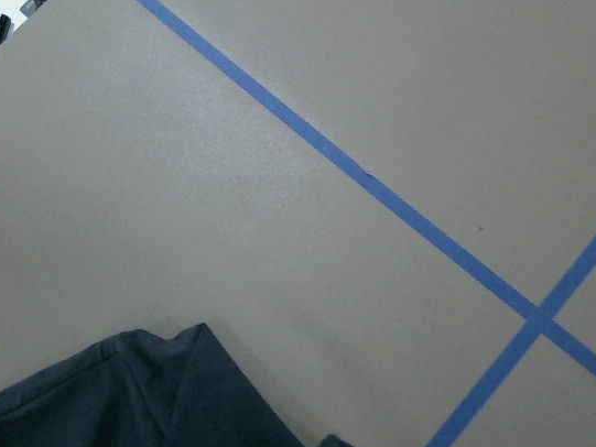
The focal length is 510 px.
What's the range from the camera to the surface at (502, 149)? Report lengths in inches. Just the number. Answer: 12.3
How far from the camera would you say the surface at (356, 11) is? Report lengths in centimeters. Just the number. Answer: 35.0
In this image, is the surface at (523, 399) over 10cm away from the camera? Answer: yes
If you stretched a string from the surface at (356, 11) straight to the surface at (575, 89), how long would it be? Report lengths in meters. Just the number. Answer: 0.151
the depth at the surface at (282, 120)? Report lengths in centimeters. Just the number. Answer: 33.6
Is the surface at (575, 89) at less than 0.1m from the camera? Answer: no
